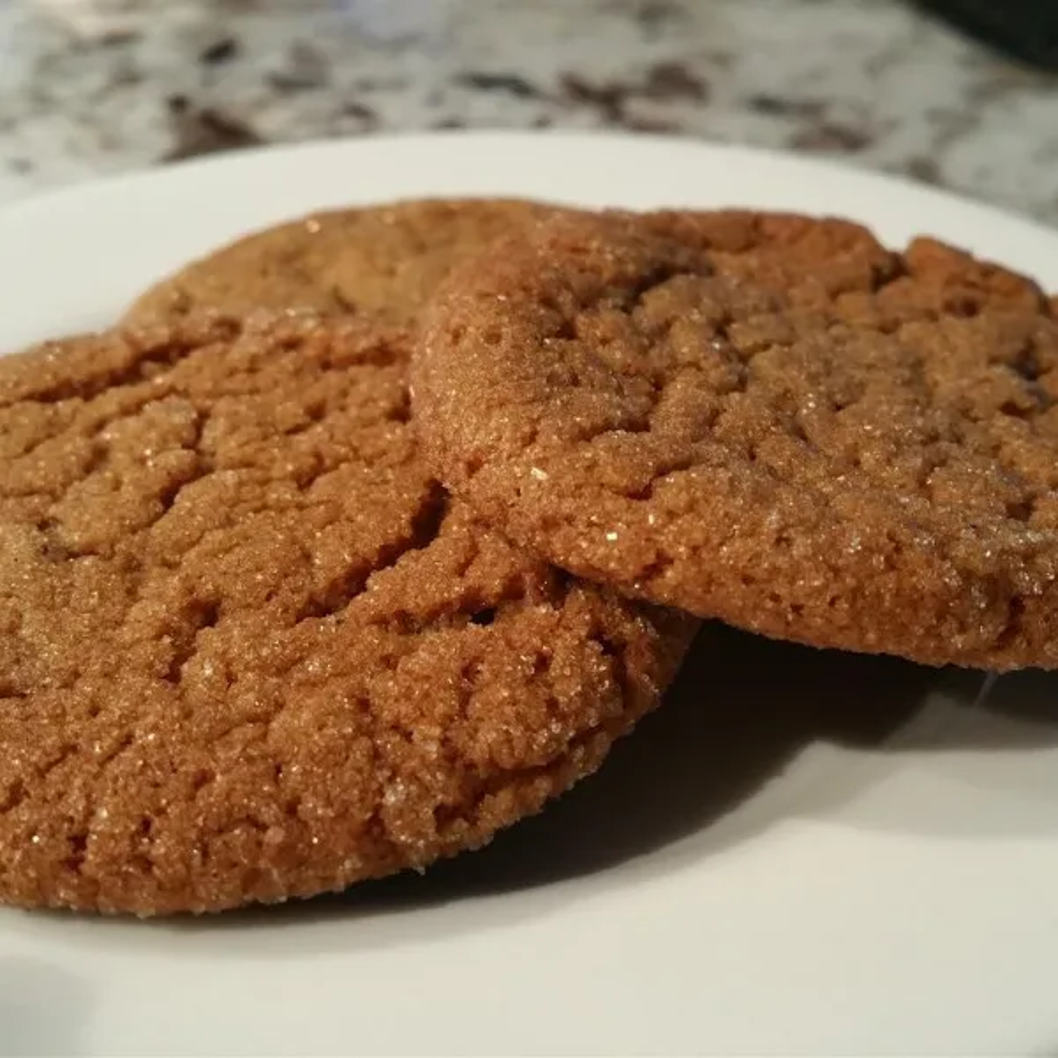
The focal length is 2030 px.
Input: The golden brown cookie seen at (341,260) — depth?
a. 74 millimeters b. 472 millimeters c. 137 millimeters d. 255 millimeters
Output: d
